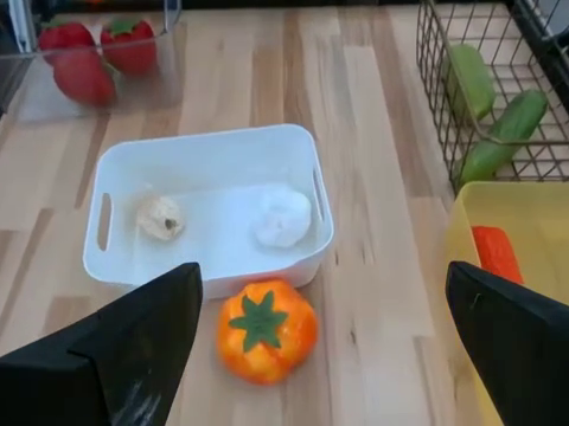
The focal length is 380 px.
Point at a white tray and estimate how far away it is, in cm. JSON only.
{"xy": [200, 148], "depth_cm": 38.4}
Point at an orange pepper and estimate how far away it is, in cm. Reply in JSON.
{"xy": [267, 329], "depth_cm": 28.3}
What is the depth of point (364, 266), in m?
0.37
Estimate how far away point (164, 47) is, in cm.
44.3
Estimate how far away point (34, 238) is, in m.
0.39
